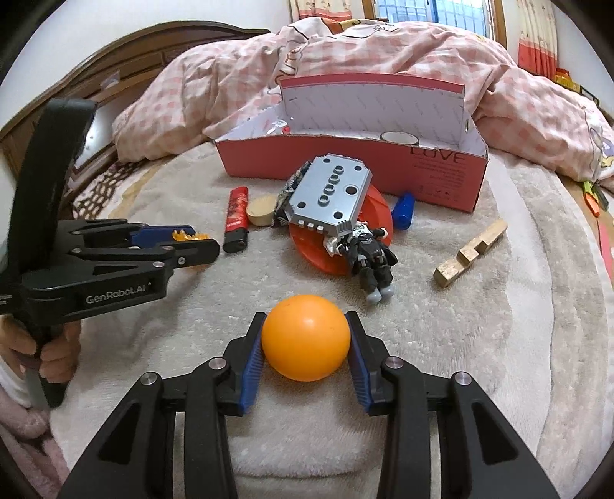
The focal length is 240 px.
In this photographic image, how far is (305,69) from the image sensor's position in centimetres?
29.1

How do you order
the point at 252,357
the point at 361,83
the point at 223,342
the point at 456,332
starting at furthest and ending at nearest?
the point at 361,83 > the point at 223,342 > the point at 456,332 > the point at 252,357

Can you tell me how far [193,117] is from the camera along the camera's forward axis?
37.8 cm

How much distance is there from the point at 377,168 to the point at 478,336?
146mm

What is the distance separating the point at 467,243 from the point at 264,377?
0.519 ft

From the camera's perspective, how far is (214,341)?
0.13 metres

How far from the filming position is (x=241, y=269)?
16.6cm

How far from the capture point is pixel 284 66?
31.2 centimetres

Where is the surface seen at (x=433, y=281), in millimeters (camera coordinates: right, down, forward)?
(78, 14, 132)

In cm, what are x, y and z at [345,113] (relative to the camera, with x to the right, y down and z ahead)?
(5.6, -21.4, 29.9)

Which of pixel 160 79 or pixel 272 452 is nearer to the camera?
pixel 272 452

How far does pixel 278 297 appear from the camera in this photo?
14.5 cm

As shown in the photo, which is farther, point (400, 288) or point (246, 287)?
point (246, 287)

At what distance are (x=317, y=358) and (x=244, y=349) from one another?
0.092 ft

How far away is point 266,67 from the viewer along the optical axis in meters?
0.32

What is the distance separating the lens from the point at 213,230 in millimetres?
201

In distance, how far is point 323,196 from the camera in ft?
0.46

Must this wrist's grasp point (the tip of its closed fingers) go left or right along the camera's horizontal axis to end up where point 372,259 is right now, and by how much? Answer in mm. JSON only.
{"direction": "right", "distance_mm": 34}

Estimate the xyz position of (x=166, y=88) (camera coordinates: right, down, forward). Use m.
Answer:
(-0.312, -0.376, 0.351)

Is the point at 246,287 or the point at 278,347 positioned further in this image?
the point at 246,287

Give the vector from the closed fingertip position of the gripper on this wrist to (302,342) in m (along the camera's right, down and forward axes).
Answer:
(-0.003, -0.005, -0.044)

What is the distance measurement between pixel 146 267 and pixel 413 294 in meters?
0.15

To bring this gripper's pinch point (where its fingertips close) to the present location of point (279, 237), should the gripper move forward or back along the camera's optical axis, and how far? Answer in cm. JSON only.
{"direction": "forward", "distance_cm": 5.1}

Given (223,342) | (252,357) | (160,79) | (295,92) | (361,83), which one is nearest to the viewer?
(252,357)

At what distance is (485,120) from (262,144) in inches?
12.59

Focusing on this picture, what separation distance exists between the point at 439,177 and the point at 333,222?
102mm

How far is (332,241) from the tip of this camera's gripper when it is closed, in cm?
4.9
